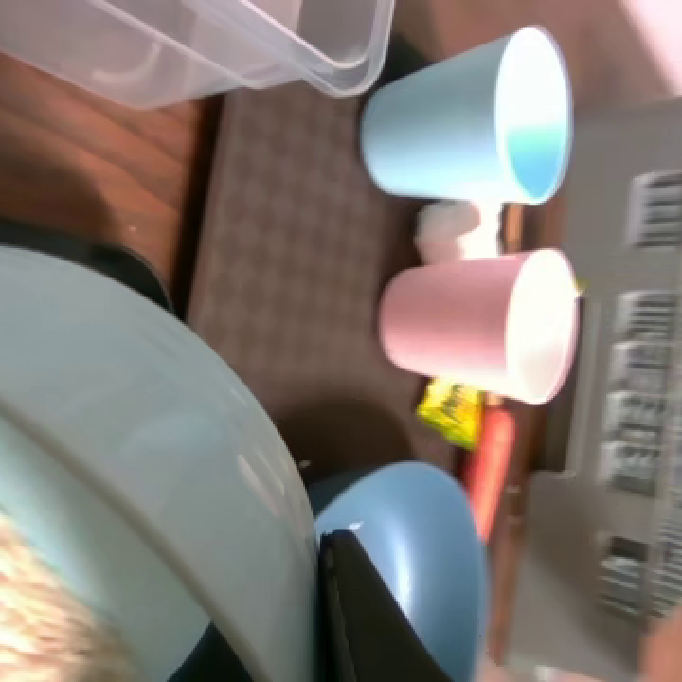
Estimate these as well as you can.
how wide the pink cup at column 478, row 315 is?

The true width of the pink cup at column 478, row 315 is 62 millimetres.

